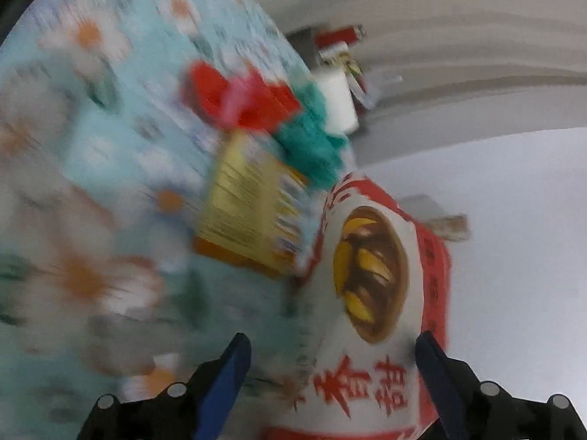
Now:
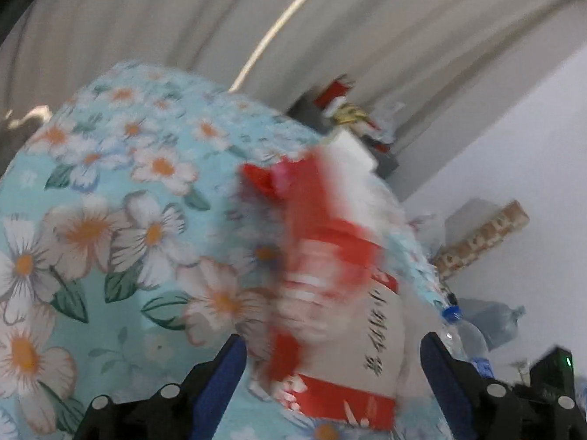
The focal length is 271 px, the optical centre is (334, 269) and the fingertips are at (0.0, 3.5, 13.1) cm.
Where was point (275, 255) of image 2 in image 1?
[186, 204]
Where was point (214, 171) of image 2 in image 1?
[155, 57]
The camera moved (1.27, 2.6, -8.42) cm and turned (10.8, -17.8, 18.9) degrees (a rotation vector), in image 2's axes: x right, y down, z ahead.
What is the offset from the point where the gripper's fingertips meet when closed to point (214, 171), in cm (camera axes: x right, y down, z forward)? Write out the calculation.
Match in image 1: (155, 57)
Lens distortion: too large to triangulate
Depth by eye ≈ 23.0 cm
Right of the camera ≈ -11.5 cm
Down from the camera ≈ -9.5 cm
From the fingertips = (right, down, depth) − fingertips = (-11.5, -9.5, 23.0) − (0.0, 3.5, 13.1) = (-11.5, -13.0, 9.9) cm
If I closed now, would that point be between the fingertips? no
